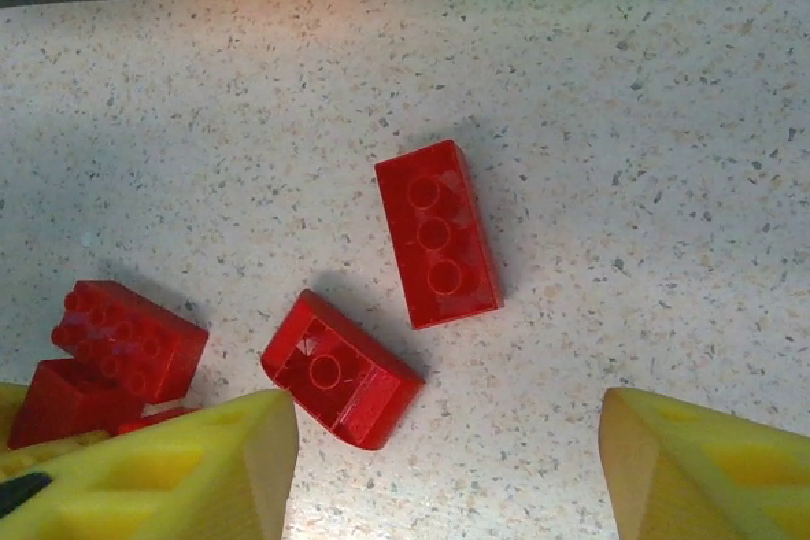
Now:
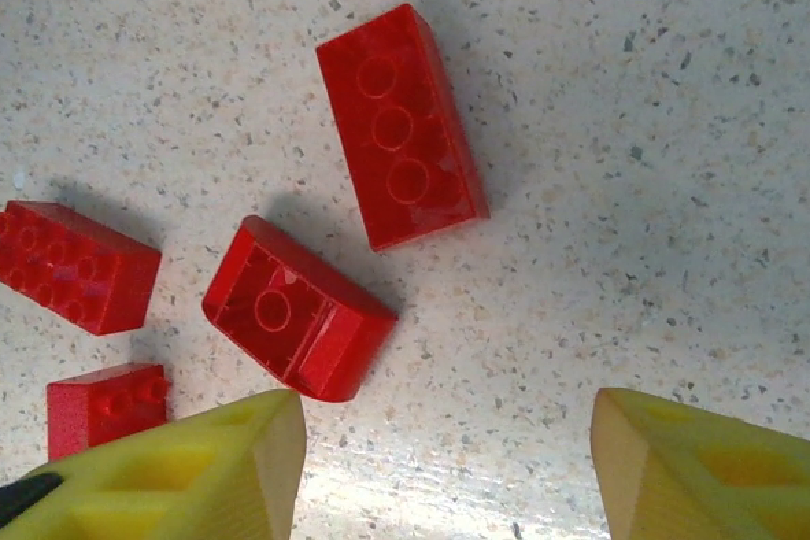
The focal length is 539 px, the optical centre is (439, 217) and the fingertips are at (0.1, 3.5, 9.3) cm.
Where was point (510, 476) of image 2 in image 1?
[510, 516]
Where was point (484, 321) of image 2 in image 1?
[494, 388]
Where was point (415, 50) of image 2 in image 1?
[455, 174]
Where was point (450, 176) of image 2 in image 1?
[475, 272]
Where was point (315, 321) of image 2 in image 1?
[362, 382]
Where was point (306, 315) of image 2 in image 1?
[353, 377]
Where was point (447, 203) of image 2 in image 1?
[473, 294]
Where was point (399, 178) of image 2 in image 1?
[438, 273]
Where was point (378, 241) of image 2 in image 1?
[418, 323]
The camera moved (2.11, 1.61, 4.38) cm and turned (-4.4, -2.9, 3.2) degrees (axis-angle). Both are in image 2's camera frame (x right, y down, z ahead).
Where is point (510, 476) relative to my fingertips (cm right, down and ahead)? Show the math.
In image 1: (510, 516)
Lens distortion: small
Without the rotation = (510, 516) rotated by (4.4, 2.9, -3.2) degrees = (550, 461)
Parallax in x = 550 − 510 = 40 px
Pixels from centre = 550 − 439 = 111 px
Depth = (focal length × move right − pixels from centre × move ahead) ÷ parallax = (539 × 2.11 − 111 × 4.38) ÷ 40 = (1137.29 − 486.18) ÷ 40 = 651.11 ÷ 40 = 16.3 cm
Right of the camera = (x − centre x) × depth ÷ focal length = (510 − 439) × 16.3 ÷ 539 = 2.1 cm
Down from the camera = (y − centre y) × depth ÷ focal length = (476 − 217) × 16.3 ÷ 539 = 7.8 cm
From the fingertips = (right, down, depth) − fingertips = (2.1, 7.8, 16.3) − (0.1, 3.5, 9.3) = (2.0, 4.3, 7.0) cm
Between the fingers? no
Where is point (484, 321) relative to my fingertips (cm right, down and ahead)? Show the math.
In image 1: (494, 388)
Lens distortion: small
Without the rotation = (494, 388) rotated by (4.4, 2.9, -3.2) degrees = (529, 340)
Parallax in x = 529 − 484 = 45 px
Pixels from centre = 529 − 439 = 90 px
Depth = (focal length × move right − pixels from centre × move ahead) ÷ parallax = (539 × 2.11 − 90 × 4.38) ÷ 45 = (1137.29 − 394.2) ÷ 45 = 743.09 ÷ 45 = 16.5 cm
Right of the camera = (x − centre x) × depth ÷ focal length = (484 − 439) × 16.5 ÷ 539 = 1.4 cm
Down from the camera = (y − centre y) × depth ÷ focal length = (321 − 217) × 16.5 ÷ 539 = 3.2 cm
From the fingertips = (right, down, depth) − fingertips = (1.4, 3.2, 16.5) − (0.1, 3.5, 9.3) = (1.3, -0.3, 7.2) cm
Between the fingers? no
